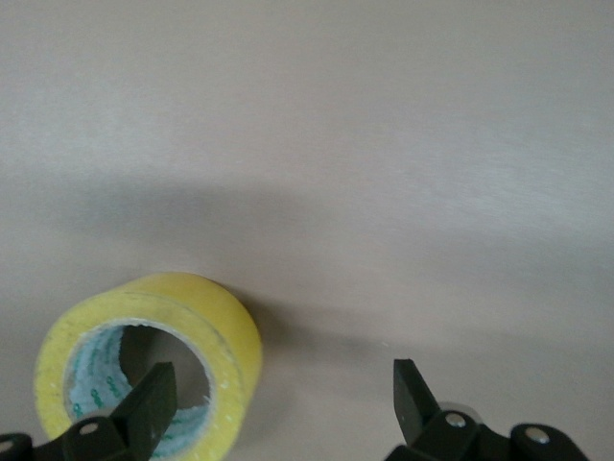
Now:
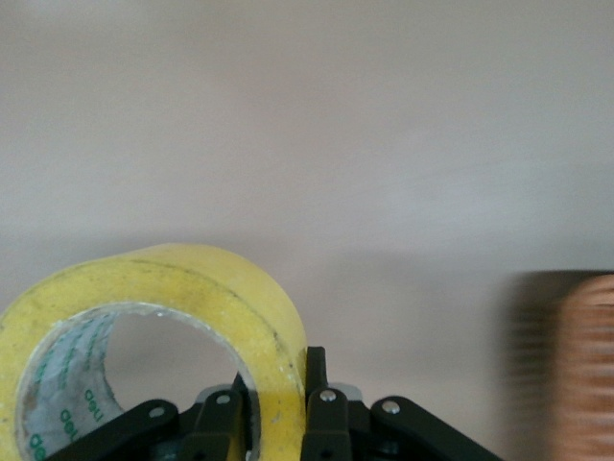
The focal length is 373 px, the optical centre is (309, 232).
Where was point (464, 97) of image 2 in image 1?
out of view
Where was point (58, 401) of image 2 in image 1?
moved
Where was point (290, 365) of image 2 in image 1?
moved
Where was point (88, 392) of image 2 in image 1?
moved
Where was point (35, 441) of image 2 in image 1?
moved
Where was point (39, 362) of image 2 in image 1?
moved
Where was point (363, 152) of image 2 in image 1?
[596, 31]
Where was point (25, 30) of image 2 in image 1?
out of view
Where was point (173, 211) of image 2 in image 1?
[266, 98]
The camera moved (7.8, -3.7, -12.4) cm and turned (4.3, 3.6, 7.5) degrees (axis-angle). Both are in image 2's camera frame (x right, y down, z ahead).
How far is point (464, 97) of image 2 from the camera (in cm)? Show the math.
In image 1: out of view, so can't triangulate
Estimated depth ≈ 33.8 cm
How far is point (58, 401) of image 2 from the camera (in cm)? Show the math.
In image 1: it moved, so can't triangulate
Estimated depth ≈ 13.4 cm
